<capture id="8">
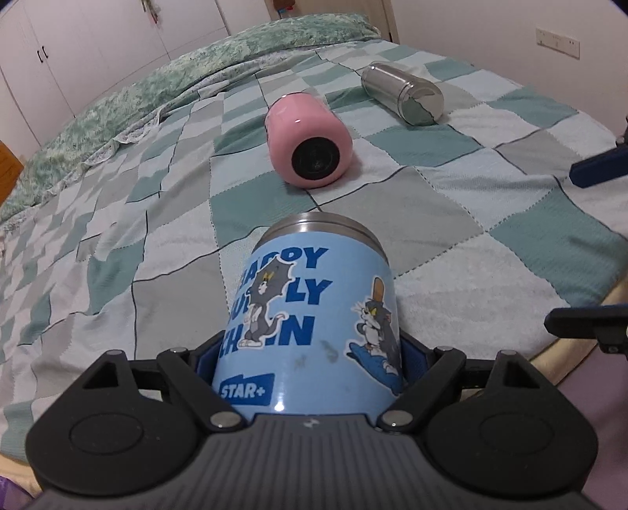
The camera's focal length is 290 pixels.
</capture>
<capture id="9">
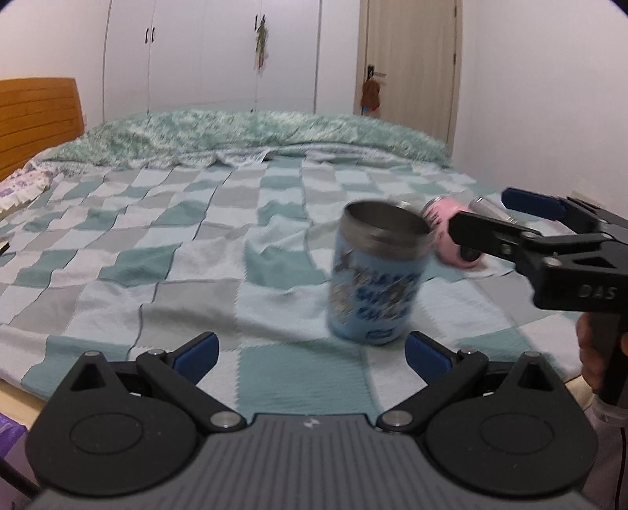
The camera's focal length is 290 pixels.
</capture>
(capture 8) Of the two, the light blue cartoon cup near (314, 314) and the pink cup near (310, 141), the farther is the pink cup.
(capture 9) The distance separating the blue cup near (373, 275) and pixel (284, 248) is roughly 8.2 inches.
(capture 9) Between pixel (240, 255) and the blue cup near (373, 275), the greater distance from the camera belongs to pixel (240, 255).
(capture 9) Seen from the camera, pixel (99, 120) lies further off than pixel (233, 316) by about 55.0 inches.
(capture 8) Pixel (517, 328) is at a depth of 5.4 inches.
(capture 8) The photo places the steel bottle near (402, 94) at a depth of 11.8 inches.
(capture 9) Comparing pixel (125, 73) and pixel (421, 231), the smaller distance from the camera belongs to pixel (421, 231).
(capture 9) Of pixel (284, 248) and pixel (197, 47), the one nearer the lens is pixel (284, 248).
